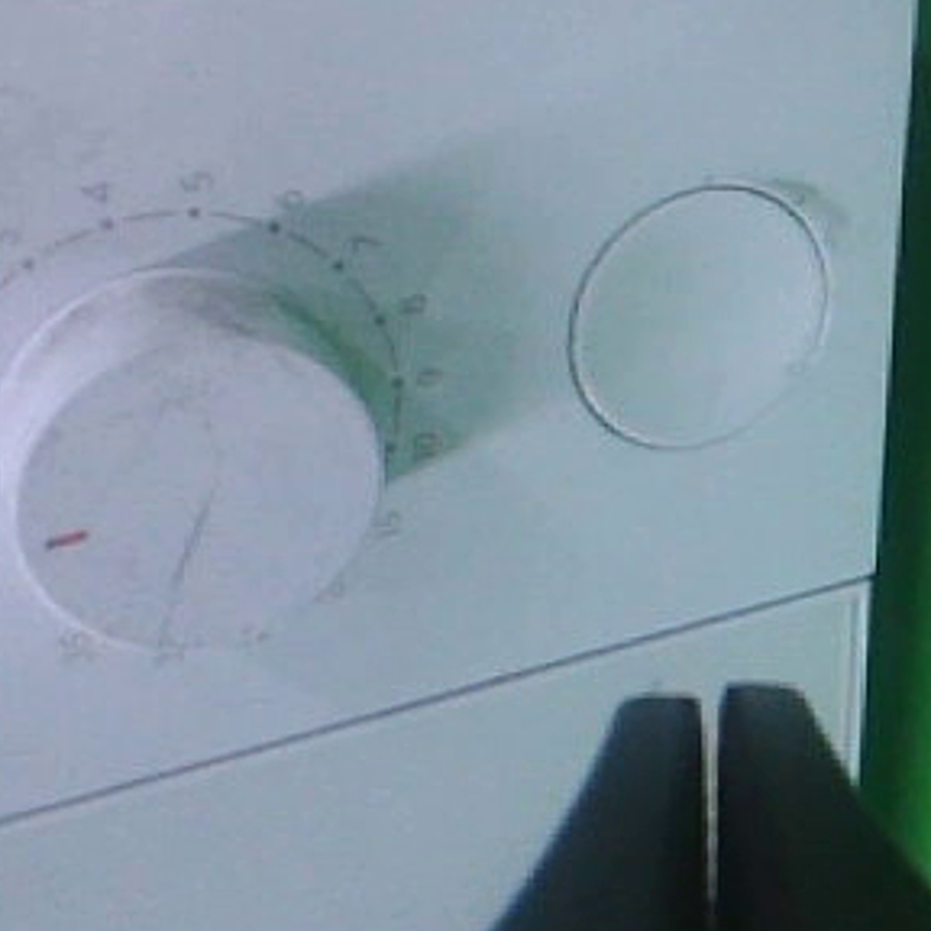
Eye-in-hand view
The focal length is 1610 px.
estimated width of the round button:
1.4 inches
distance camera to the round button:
7.7 inches
